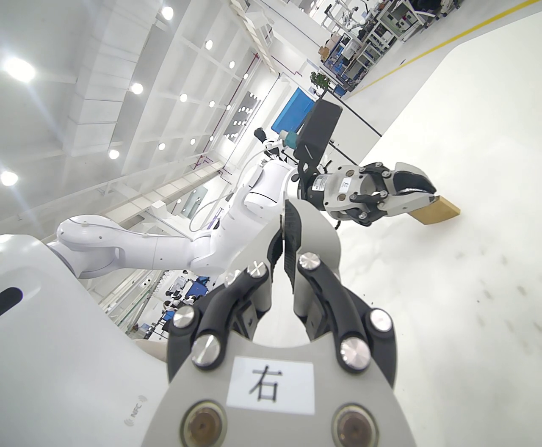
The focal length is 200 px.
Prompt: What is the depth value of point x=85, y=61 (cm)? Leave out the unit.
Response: 234.7

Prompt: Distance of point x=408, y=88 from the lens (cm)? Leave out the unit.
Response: 261.8

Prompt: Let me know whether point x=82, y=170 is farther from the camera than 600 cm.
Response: No

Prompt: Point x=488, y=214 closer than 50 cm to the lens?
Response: Yes

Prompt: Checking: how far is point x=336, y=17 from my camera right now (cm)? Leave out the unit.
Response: 472.4

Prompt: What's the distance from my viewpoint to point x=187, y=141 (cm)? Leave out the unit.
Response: 561.8

